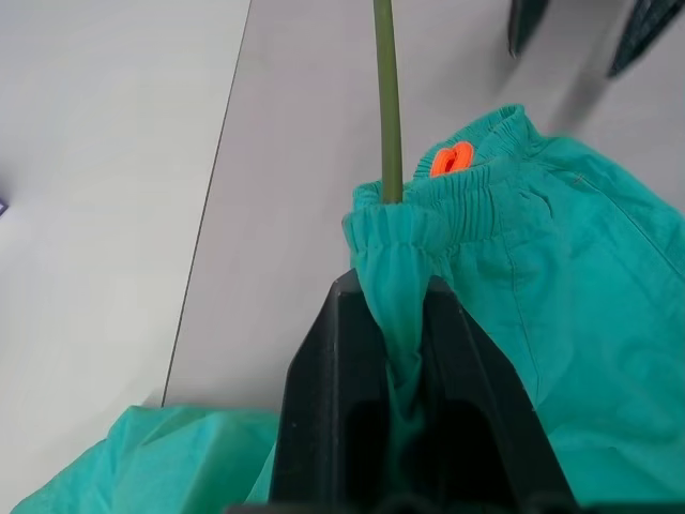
I need the actual distance from the spot at pixel [361, 229] to the spot at pixel [227, 129], not the on-screen one.
Options: 11.9 inches | 19.4 inches
11.9 inches

What's the range from the camera to the spot at pixel [309, 119]?
Options: 18.7 inches | 27.7 inches | 12.6 inches | 8.5 inches
12.6 inches

I'd like to know which is nearer the camera: the spot at pixel [223, 379] or the spot at pixel [137, 230].
Options: the spot at pixel [137, 230] | the spot at pixel [223, 379]
the spot at pixel [223, 379]

Does the spot at pixel [227, 129] fall at a range of less than 30 inches from the camera?
Options: Yes | No
Yes

